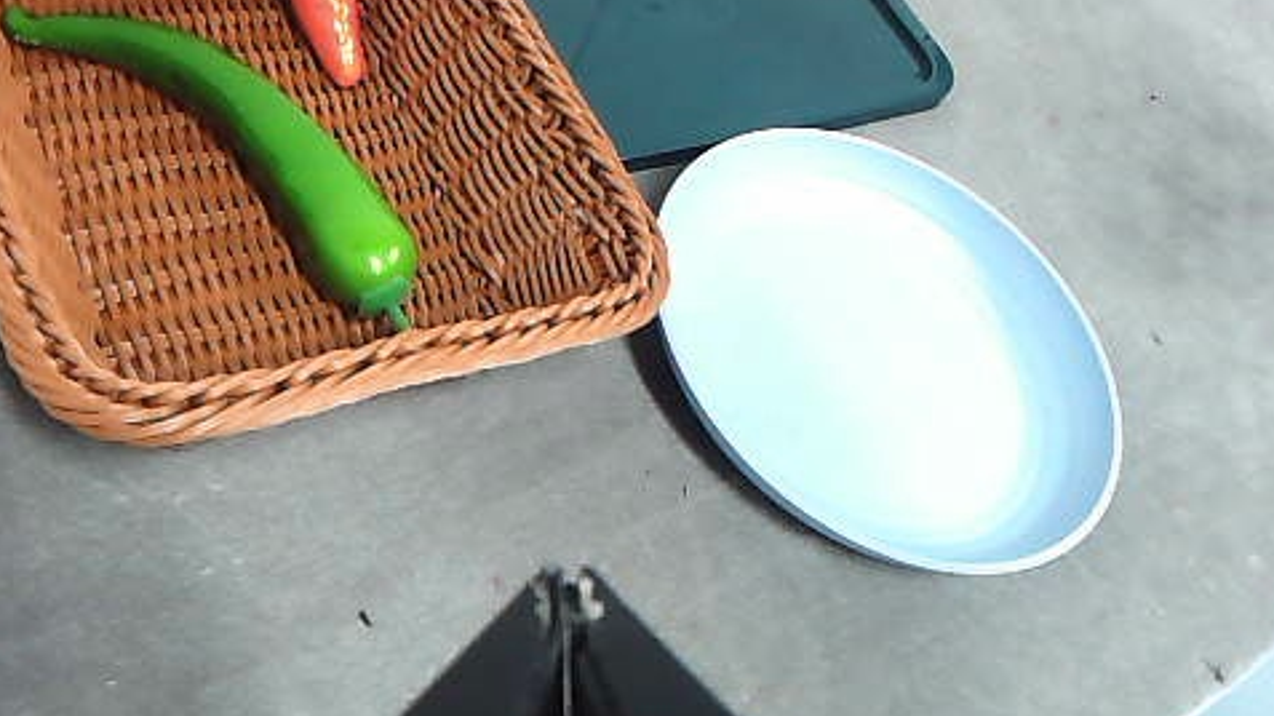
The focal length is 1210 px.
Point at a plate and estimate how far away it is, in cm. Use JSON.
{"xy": [877, 348], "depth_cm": 47.3}
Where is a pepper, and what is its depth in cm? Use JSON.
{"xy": [353, 244], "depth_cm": 36.3}
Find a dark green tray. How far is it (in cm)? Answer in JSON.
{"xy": [711, 4], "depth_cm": 55.5}
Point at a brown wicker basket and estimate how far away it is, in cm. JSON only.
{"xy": [158, 316], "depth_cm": 36.2}
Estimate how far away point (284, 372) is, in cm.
30.3
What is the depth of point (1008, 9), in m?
0.648
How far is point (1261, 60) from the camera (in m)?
0.717
